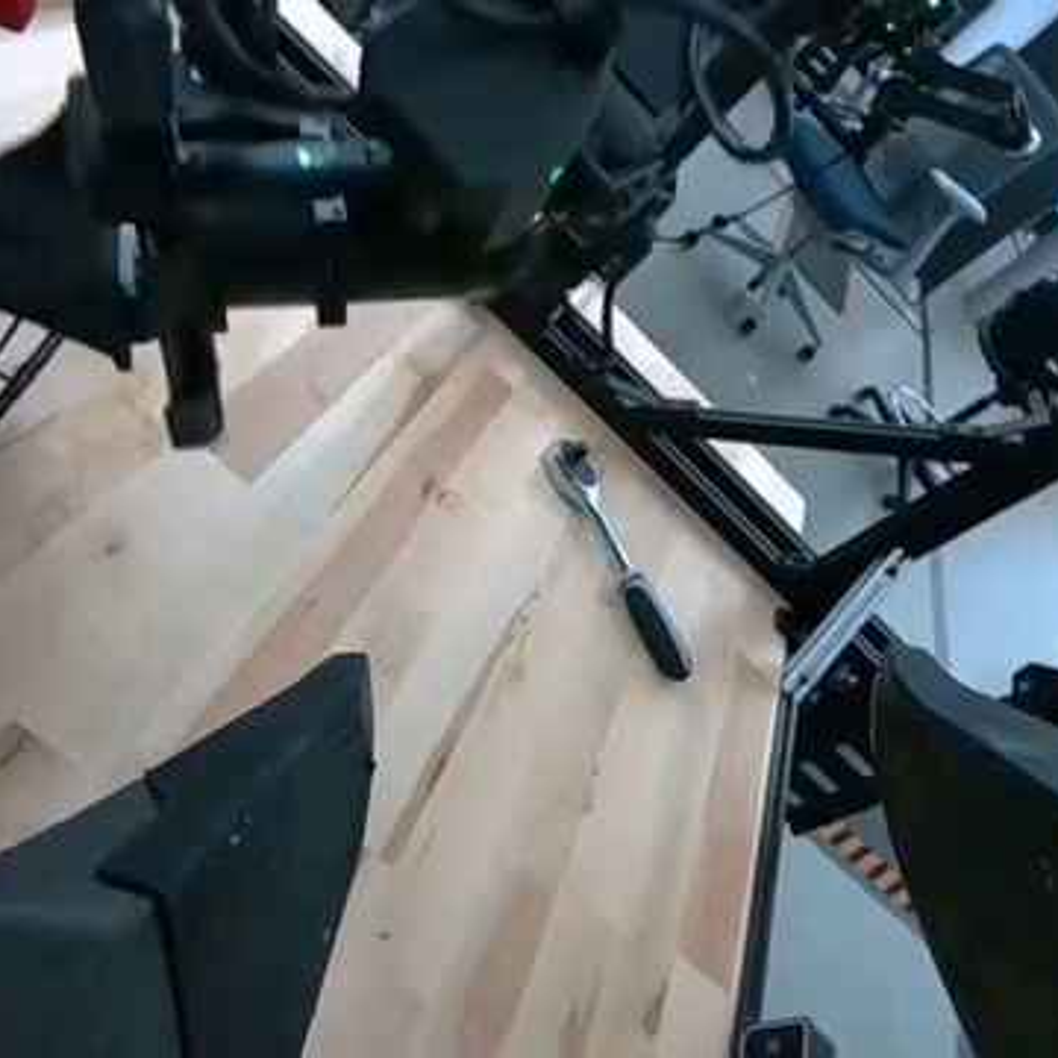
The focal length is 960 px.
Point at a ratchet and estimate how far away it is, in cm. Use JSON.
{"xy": [618, 551], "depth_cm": 70.1}
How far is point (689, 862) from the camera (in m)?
0.594
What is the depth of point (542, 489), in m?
0.696
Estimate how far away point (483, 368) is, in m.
0.730
